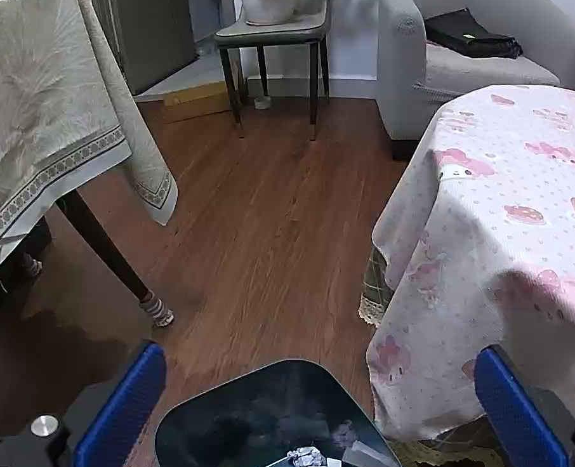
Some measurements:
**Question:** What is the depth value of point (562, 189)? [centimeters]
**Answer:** 24.9 cm

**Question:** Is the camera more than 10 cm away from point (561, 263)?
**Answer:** yes

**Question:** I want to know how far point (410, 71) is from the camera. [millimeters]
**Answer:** 1028 mm

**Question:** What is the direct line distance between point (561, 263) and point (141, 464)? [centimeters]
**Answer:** 72.1 cm

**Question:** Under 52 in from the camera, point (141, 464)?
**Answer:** yes

